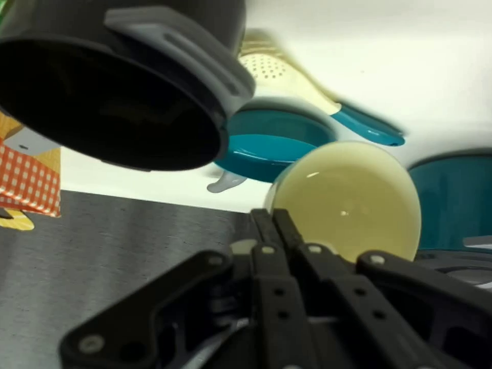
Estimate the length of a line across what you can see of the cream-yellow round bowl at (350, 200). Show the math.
Real size ≈ 7.3 cm
Edges: (285, 169), (421, 230)
Size in pixels = √((421 - 285)² + (230 - 169)²) = 149 px
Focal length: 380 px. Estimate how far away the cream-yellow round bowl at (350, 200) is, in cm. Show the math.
Depth = focal length · real size / size in pixels = 380 · 7.3 / 149 = 18.6 cm
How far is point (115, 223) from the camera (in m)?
1.15
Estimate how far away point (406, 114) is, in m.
0.28
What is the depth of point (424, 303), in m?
0.11
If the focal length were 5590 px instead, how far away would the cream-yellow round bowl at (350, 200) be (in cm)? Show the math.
Depth = focal length · real size / size in pixels = 5590 · 7.3 / 149 = 273.9 cm
